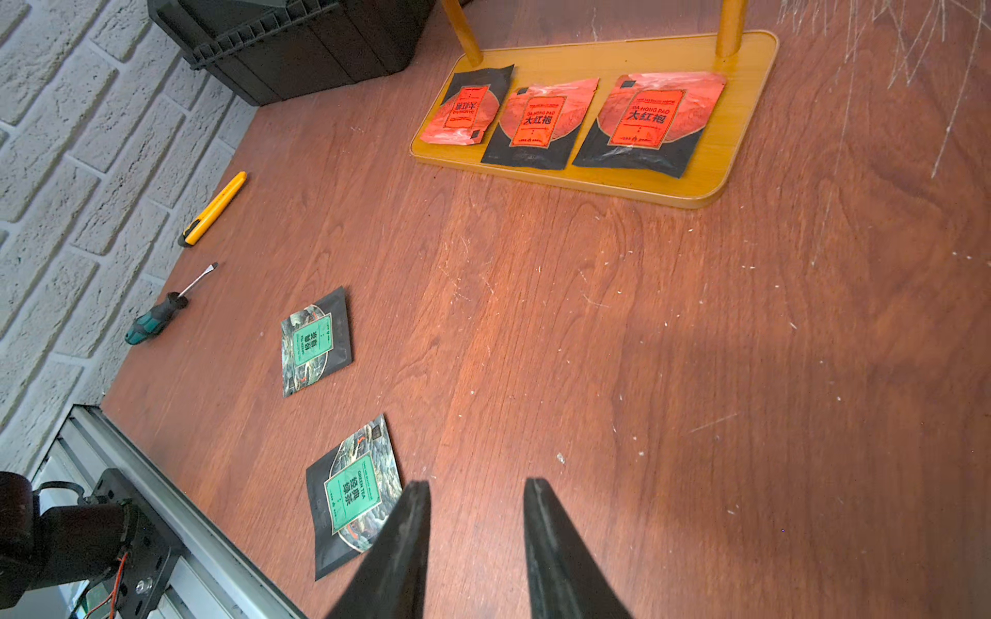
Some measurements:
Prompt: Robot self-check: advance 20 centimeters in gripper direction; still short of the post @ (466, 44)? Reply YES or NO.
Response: YES

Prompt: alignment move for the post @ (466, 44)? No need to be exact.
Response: 2 centimeters to the left / 15 centimeters up

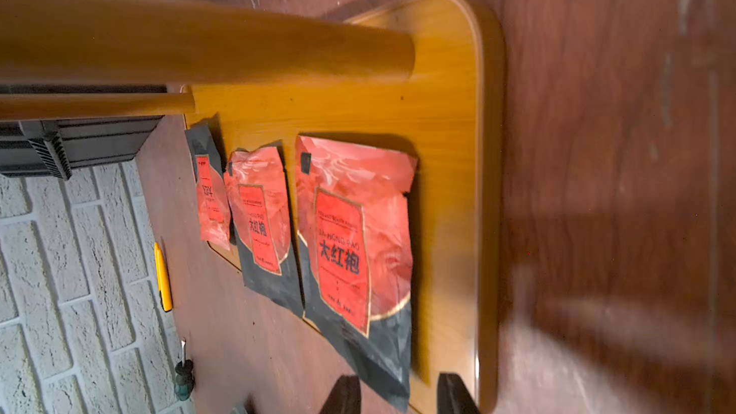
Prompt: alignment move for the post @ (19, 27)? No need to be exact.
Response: 6 centimeters to the left / 9 centimeters up

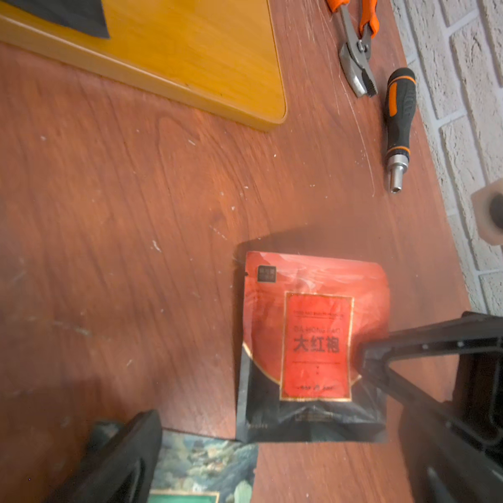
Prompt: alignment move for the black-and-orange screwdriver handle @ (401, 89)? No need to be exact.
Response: 14 centimeters to the right / 10 centimeters up

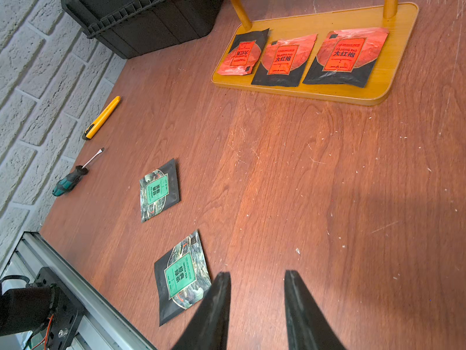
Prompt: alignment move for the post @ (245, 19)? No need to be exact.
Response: 3 centimeters to the left / 16 centimeters up

